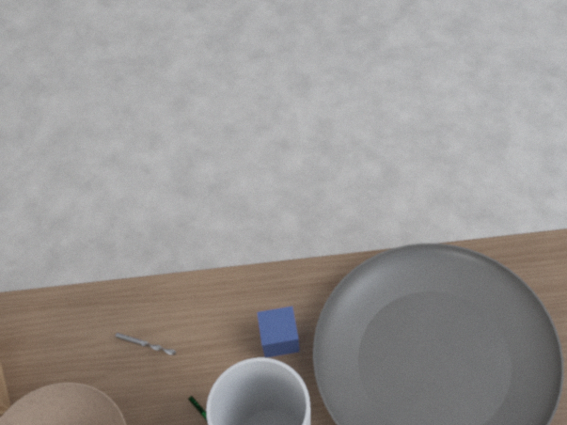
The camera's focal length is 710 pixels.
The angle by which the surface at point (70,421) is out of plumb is 37 degrees.
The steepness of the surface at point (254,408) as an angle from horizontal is 86 degrees.
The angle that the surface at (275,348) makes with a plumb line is 0 degrees.
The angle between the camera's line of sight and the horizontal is 58 degrees.
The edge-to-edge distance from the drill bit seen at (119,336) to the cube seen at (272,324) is 3.5 inches.
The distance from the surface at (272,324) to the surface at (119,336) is 6.5 inches.
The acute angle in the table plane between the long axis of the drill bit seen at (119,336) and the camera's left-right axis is 19 degrees.
